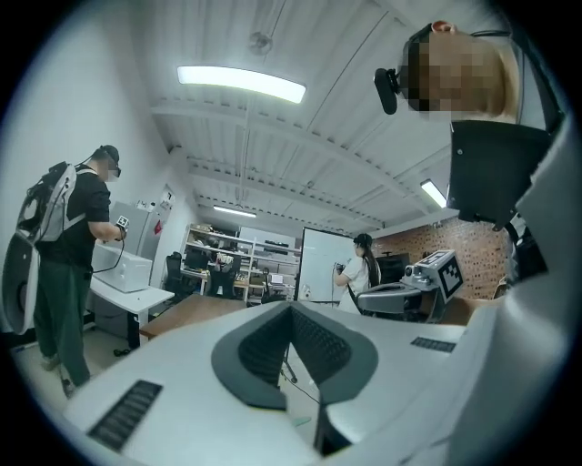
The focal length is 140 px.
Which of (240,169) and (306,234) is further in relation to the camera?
(240,169)

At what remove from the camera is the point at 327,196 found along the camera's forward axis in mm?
3427

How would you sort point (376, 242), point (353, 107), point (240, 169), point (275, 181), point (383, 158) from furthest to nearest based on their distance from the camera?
point (376, 242) → point (275, 181) → point (240, 169) → point (383, 158) → point (353, 107)

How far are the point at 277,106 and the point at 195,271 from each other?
399.4 centimetres

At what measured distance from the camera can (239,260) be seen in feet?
11.762

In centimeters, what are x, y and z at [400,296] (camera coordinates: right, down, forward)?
(16.4, 10.3, 16.3)

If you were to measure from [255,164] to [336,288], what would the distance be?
2621 millimetres

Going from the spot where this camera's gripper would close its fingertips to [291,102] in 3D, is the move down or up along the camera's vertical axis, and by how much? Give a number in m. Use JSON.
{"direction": "up", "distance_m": 1.632}

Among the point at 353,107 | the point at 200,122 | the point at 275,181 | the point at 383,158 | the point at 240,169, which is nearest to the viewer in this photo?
the point at 353,107

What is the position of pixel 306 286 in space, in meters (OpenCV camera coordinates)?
(0.178, 0.718, 1.622)

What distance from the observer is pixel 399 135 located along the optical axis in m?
1.477

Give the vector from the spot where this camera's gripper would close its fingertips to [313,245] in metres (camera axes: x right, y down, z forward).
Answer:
(0.280, 0.173, 1.701)

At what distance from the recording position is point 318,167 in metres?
2.476

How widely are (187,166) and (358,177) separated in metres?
3.697

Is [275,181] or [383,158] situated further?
[275,181]

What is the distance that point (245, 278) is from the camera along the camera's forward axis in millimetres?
3242

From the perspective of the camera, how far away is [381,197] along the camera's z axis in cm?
307.9

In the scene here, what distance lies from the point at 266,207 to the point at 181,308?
149.79 inches

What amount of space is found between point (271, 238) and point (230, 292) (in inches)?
106.63

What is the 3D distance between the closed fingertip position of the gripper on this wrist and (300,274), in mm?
1624

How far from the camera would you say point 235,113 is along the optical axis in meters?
1.413

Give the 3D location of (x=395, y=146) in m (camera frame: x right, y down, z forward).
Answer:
(1.636, -1.303, 1.678)

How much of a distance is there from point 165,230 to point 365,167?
3.872 m

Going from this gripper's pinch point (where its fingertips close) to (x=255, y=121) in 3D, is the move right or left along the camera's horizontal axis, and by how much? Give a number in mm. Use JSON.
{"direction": "left", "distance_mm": 477}

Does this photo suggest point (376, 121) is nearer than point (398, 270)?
Yes

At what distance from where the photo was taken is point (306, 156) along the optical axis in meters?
2.257

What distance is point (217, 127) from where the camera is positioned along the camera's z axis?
1733 mm
